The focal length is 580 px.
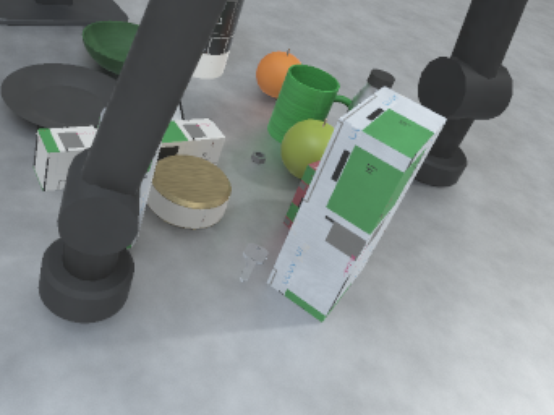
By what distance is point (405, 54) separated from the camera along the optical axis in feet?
3.878

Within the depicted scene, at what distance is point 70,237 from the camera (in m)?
0.400

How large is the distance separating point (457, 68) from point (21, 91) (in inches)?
20.66

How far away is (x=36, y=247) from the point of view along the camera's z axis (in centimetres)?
49.5

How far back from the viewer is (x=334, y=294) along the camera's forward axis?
519 millimetres

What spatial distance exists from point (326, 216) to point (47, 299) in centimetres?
23.2

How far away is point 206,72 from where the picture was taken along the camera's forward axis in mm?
823

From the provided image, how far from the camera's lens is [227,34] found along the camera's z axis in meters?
0.799

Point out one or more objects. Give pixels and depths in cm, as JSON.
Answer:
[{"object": "mug", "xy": [303, 99], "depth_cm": 71.4}, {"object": "box", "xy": [353, 198], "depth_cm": 46.8}, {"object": "plate", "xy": [57, 94], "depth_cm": 67.2}]

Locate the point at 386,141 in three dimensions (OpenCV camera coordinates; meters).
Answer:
(0.082, -0.050, 0.436)

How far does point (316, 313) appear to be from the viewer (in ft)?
1.768

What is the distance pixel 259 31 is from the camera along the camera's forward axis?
1.038 m

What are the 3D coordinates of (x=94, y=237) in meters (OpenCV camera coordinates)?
(-0.129, 0.021, 0.404)
